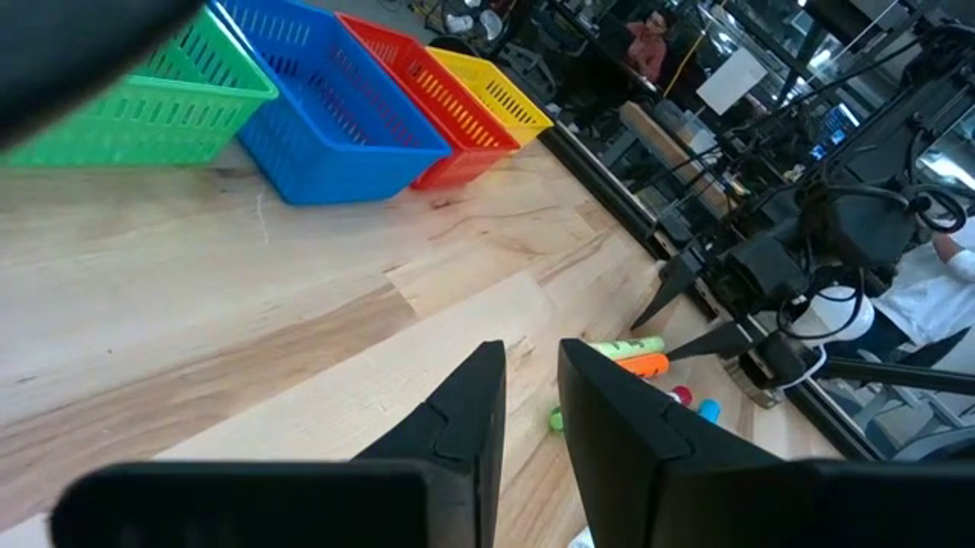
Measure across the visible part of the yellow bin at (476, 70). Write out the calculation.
Actual size ≈ 12.6 cm
Edges: (457, 53), (537, 133)
Size in pixels = √((537 − 457)² + (133 − 53)²) = 113 px
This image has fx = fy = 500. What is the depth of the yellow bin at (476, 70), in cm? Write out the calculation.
Depth = focal length × actual size ÷ size in pixels = 500 × 12.6 ÷ 113 = 55.8 cm
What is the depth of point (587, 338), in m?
0.407
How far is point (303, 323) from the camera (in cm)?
23.6
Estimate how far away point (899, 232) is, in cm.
38.7
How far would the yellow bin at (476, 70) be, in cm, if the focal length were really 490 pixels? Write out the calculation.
Depth = focal length × actual size ÷ size in pixels = 490 × 12.6 ÷ 113 = 54.6 cm
